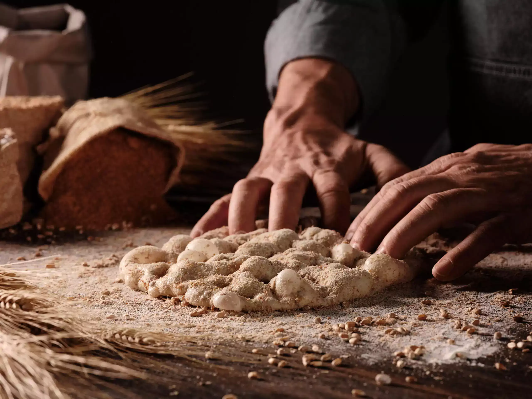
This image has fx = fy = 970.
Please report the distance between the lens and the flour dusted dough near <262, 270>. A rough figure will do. 0.81m
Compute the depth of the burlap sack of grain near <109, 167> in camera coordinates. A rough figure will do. 1.07m
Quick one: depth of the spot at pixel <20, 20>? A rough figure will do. 1.37m
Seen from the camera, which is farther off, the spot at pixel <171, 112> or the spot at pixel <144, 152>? the spot at pixel <171, 112>
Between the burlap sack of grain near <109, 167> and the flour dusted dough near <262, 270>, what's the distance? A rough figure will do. 0.33m
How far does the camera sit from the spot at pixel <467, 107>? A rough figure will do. 1.16m
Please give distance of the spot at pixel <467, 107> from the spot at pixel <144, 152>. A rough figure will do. 0.39m
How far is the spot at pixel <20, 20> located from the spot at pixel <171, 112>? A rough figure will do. 0.26m
